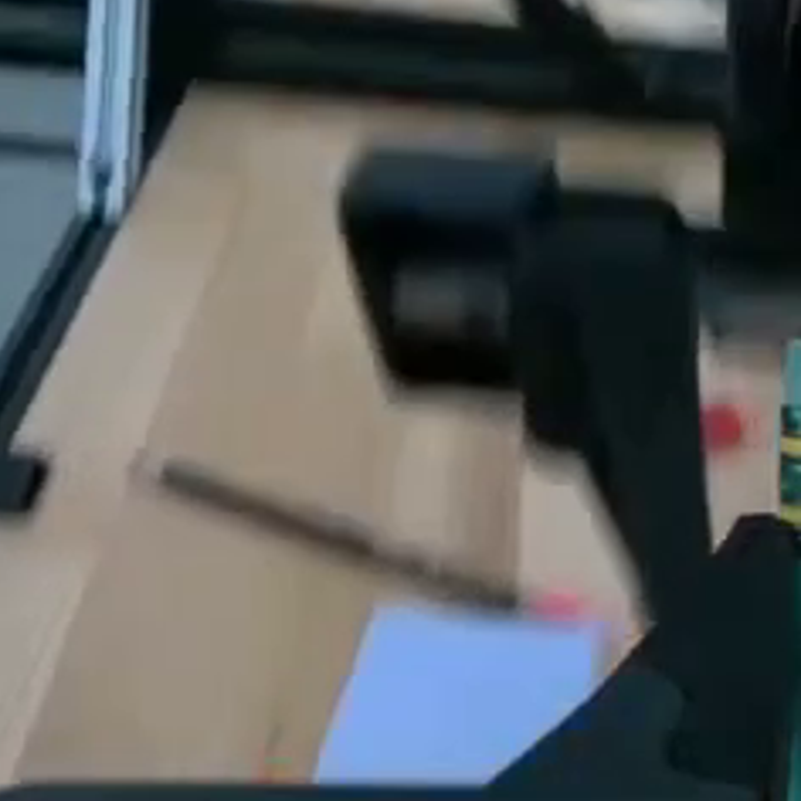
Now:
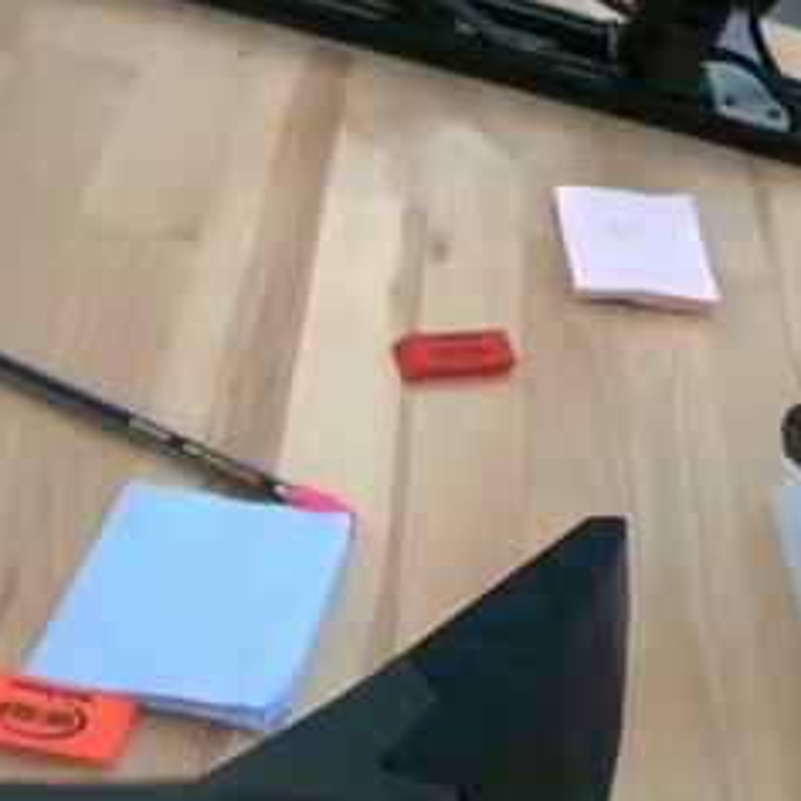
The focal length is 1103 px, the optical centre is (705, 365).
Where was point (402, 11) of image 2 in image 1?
[596, 83]
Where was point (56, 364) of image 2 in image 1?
[299, 493]
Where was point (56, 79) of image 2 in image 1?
[276, 207]
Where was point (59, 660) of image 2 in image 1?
out of view
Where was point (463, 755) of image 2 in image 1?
on the gripper
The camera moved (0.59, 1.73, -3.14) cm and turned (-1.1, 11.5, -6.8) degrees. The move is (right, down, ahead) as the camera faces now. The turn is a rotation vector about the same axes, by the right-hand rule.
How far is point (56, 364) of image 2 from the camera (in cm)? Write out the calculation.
In image 1: (299, 493)
Lens distortion: small
With the camera's turn undone = (299, 493) rotated by (1.1, -11.5, 6.8) degrees = (12, 416)
Parallax in y = 416 - 364 = 52 px
Pixels from centre = 416 - 365 = 51 px
Depth = (focal length * move down - pixels from centre * move ahead) / parallax = (1103 * 1.73 - 51 * (-3.14)) / 52 = (1908.19 - (-160.14)) / 52 = 2068.33 / 52 = 39.8 cm
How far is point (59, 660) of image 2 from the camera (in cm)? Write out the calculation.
In image 1: out of view, so can't triangulate
Depth ≈ 31.9 cm
